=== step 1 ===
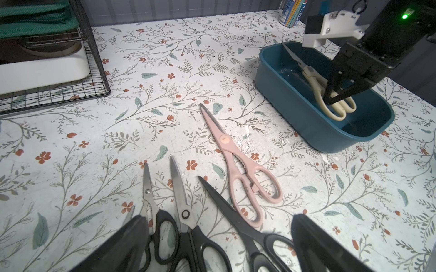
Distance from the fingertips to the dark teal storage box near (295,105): 24 cm.
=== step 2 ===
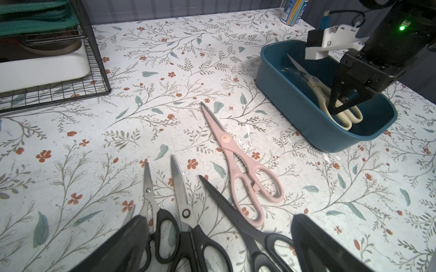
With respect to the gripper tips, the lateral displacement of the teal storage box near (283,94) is 12 cm to the right.
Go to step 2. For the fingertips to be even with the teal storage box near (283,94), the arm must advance 22 cm.
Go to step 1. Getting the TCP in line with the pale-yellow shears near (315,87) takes 19 cm to the right and 3 cm up.
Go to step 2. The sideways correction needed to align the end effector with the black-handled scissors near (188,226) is 4 cm to the left.
